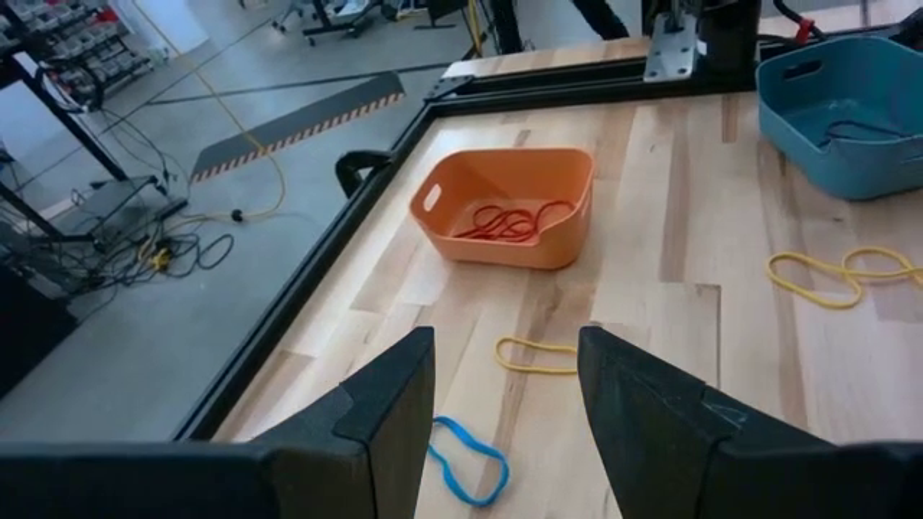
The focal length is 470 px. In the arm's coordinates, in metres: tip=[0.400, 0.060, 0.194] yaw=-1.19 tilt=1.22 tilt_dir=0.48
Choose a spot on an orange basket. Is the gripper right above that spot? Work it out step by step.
Orange basket: pixel (508, 205)
Where the gripper would land: below the image
Error right in the image ~ -0.017 m
Error up in the image ~ 0.320 m
Image right, in the arm's axes = (cos(yaw), sin(yaw)) = (cos(-1.19), sin(-1.19)) = (0.372, -0.928)
Image up, in the arm's axes = (-sin(yaw), cos(yaw)) = (0.928, 0.372)
Move = error right * image right + error up * image up = -0.017 * (0.372, -0.928) + 0.320 * (0.928, 0.372) = (0.291, 0.135) m
Target = tip + move = (0.400, 0.060) + (0.291, 0.135) = (0.691, 0.195) m
Distance to move = sqrt(0.291**2 + 0.135**2) = 0.321 m
Lined up (within 0.02 m)? 0.321 >= 0.02, so no
